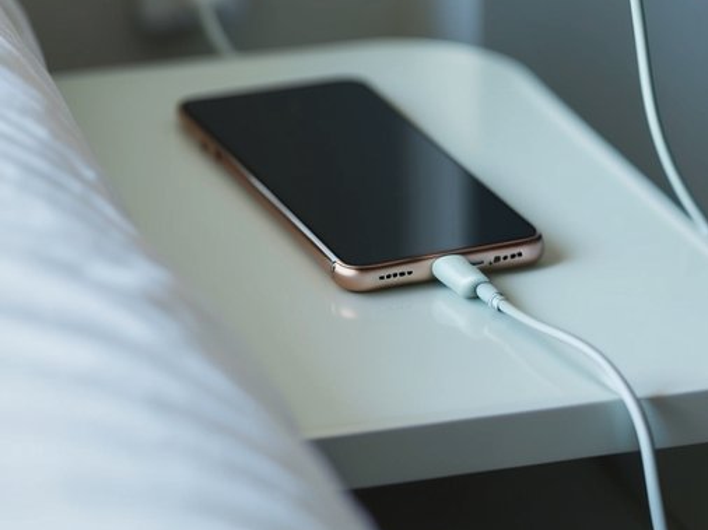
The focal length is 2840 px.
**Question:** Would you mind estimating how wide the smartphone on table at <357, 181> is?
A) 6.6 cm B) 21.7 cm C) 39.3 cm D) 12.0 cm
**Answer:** A

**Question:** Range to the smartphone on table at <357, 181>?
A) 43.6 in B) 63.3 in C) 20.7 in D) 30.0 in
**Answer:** A

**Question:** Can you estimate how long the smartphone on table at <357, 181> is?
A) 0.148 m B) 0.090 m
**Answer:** A

